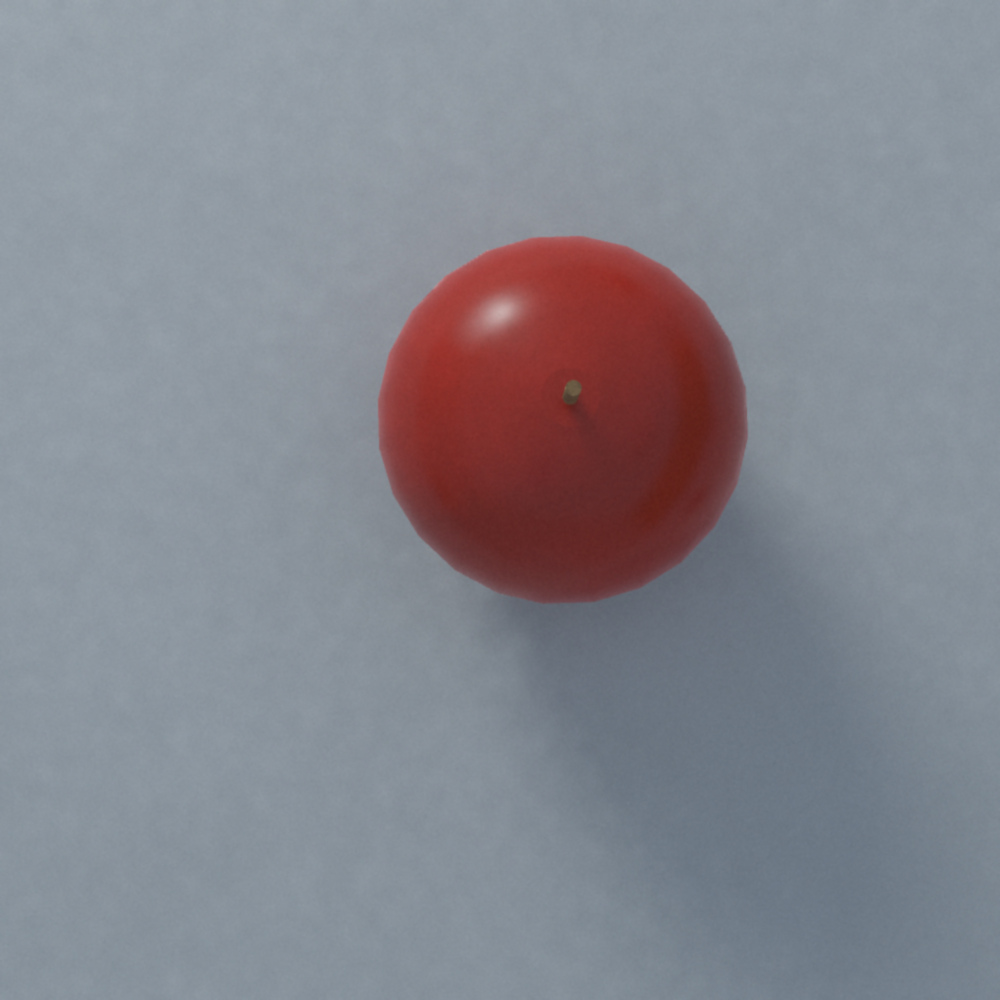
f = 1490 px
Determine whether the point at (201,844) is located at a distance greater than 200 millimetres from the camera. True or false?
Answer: True.
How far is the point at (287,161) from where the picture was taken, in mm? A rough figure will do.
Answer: 309 millimetres.
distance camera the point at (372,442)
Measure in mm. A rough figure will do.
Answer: 305 millimetres.
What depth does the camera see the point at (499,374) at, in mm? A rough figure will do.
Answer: 245 millimetres.
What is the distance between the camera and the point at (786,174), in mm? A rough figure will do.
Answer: 309 millimetres.
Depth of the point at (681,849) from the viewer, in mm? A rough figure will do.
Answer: 299 millimetres.
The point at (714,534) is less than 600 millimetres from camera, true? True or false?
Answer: True.
